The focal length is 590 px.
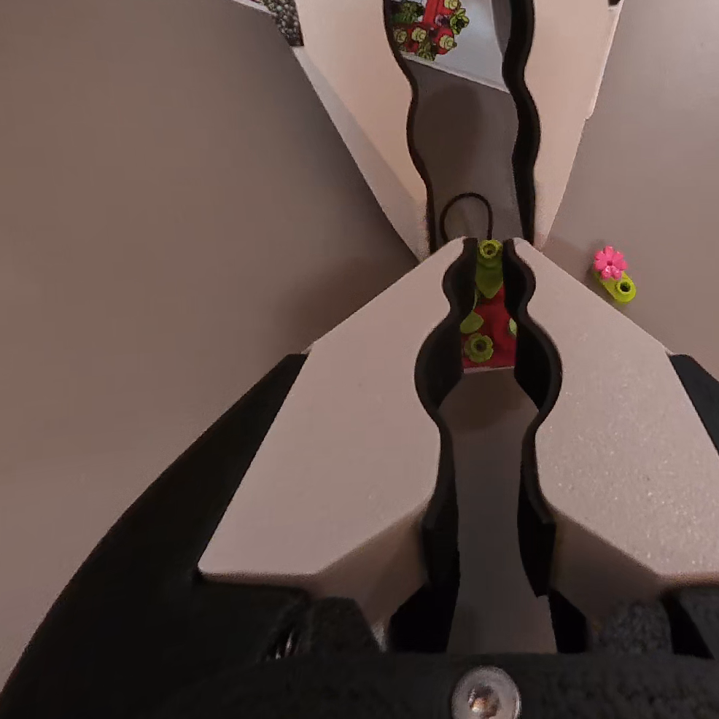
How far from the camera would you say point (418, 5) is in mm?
184

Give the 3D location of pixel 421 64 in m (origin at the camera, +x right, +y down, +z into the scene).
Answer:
(0.021, -0.097, 0.181)

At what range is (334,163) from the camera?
0.175 metres

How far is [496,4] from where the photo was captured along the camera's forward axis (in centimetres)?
17.2

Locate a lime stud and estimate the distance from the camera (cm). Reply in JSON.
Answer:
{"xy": [613, 273], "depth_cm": 15.4}

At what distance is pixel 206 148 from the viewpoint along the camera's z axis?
17.9 cm

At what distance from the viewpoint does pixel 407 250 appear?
0.551 feet

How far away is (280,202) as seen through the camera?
0.570 feet

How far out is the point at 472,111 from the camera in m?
0.176

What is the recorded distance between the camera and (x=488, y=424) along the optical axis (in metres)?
0.156

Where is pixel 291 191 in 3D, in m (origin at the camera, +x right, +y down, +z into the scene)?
(-0.017, -0.051, 0.174)
